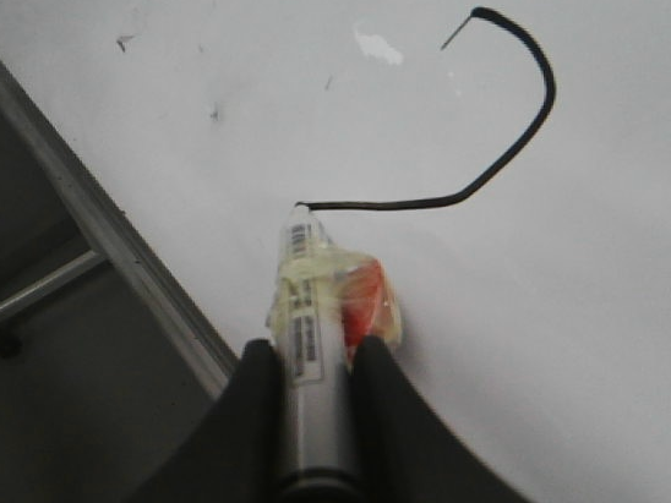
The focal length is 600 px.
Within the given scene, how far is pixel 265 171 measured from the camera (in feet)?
0.65

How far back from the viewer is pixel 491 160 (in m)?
0.17

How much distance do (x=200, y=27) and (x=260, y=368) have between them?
6.45 inches

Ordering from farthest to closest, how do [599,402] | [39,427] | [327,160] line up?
[39,427] → [327,160] → [599,402]

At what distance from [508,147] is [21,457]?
3.464ft

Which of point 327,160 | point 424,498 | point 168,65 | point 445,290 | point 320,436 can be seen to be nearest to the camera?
point 424,498

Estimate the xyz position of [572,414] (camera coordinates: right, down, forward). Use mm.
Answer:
(56, 38, 146)

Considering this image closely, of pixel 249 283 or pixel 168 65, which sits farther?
pixel 168 65

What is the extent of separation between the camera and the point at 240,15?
0.702 ft

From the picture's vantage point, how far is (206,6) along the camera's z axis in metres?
0.22

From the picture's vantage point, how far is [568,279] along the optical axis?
0.487 feet

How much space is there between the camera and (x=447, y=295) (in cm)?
16.4

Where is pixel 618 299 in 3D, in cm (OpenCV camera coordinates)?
(6.6, 1.1, 14.3)

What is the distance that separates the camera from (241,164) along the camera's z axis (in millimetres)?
205

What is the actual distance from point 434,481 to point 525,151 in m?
0.11

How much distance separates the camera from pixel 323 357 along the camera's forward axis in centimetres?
11.0

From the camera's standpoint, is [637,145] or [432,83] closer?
[637,145]

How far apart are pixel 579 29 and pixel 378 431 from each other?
12.6 centimetres

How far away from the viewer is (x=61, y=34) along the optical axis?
0.26m

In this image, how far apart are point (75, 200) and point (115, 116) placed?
4.4 centimetres

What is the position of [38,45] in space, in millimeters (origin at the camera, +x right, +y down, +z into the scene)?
(-138, -95, 274)

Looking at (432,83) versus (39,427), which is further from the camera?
(39,427)

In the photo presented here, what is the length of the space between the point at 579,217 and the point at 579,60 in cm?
4.2
